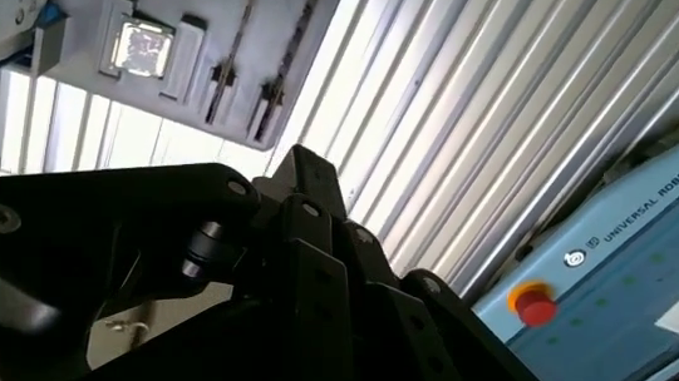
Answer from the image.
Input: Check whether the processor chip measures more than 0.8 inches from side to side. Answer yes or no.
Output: yes
